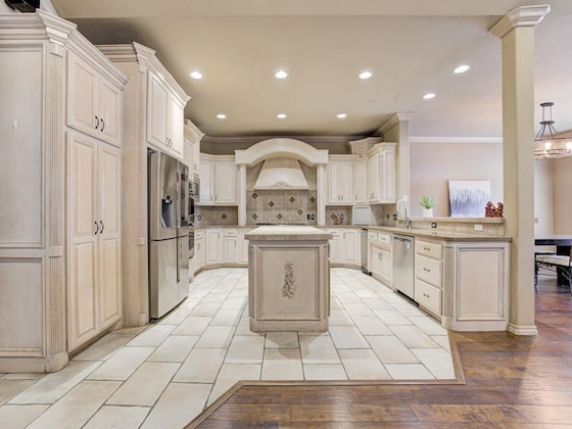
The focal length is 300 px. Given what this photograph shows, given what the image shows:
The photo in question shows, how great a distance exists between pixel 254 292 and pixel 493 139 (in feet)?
24.3

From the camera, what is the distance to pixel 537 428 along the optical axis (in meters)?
1.59

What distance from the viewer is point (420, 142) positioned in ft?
24.4

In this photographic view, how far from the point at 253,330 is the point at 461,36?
142 inches

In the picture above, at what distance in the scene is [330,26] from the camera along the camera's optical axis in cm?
297

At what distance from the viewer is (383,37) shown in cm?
318

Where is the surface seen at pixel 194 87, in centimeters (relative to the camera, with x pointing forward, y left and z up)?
(428, 131, 181)

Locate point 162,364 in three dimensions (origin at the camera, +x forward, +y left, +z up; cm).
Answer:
(219, 90, -109)

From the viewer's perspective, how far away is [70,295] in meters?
2.15

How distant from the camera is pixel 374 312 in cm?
345

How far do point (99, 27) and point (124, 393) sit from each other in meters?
3.26

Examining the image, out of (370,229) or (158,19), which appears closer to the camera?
(158,19)

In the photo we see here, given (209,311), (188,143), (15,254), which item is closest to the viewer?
(15,254)

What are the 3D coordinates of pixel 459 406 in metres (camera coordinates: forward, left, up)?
(1.75, -0.97, -1.08)

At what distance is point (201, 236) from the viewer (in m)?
5.64

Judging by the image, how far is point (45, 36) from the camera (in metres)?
2.01

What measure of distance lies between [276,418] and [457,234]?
2.80 m

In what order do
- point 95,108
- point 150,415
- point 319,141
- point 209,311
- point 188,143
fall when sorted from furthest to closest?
1. point 319,141
2. point 188,143
3. point 209,311
4. point 95,108
5. point 150,415

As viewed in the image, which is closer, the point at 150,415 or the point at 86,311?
the point at 150,415

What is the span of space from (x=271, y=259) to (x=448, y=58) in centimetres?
315

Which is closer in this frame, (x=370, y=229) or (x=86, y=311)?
(x=86, y=311)

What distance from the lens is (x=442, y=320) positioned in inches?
119

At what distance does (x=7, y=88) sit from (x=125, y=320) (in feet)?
6.97
